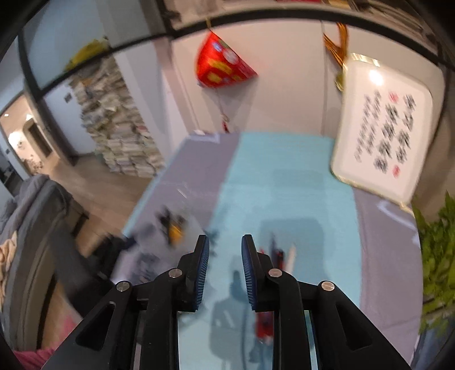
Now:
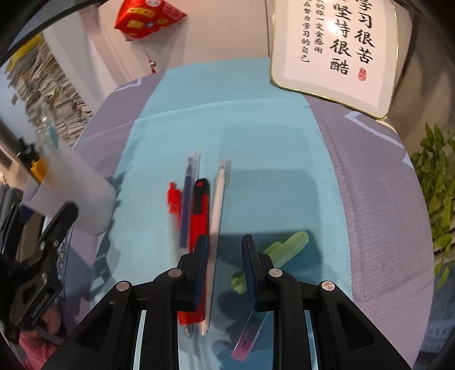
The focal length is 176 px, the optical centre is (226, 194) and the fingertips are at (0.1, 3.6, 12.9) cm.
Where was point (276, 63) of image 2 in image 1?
[337, 156]
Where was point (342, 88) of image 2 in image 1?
[380, 181]
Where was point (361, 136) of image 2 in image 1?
[385, 223]
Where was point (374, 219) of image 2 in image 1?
[380, 285]
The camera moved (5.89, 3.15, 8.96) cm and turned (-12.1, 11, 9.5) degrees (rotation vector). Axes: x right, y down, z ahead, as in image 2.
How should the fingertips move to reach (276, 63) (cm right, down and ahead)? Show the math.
Match in image 1: (337, 156)
Lens distortion: too large to triangulate
Depth by eye ≈ 19.0 cm
Right of the camera ≈ 7.1 cm
Down from the camera ≈ -18.6 cm
From the fingertips = (right, down, depth) − fingertips = (7.1, -18.6, 19.0) − (0.1, 3.6, 12.9) = (7.0, -22.2, 6.1) cm
Would closing now pinch that exact spot? no
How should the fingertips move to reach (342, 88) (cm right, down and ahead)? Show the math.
Match in image 1: (380, 181)
Lens distortion: too large to triangulate
Depth by eye ≈ 17.0 cm
Right of the camera ≈ 16.2 cm
Down from the camera ≈ -14.8 cm
From the fingertips = (right, down, depth) − fingertips = (16.2, -14.8, 17.0) − (0.1, 3.6, 12.9) = (16.1, -18.4, 4.1) cm
Would closing now pinch that exact spot? no
